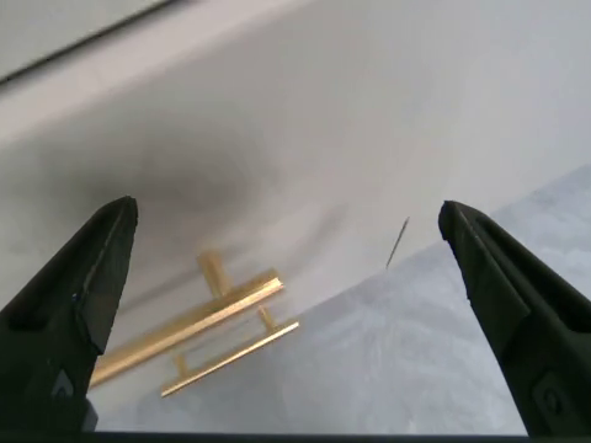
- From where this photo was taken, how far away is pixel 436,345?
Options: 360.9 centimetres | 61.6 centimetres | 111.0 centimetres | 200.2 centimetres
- 61.6 centimetres
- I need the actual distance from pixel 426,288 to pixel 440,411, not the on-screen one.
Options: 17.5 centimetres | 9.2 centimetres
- 17.5 centimetres
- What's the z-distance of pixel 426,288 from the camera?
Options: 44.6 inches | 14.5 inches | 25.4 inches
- 25.4 inches
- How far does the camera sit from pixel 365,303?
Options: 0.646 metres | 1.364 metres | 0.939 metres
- 0.646 metres
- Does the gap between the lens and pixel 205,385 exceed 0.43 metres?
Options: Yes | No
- Yes
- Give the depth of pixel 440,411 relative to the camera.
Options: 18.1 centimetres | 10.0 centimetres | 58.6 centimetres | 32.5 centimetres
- 58.6 centimetres
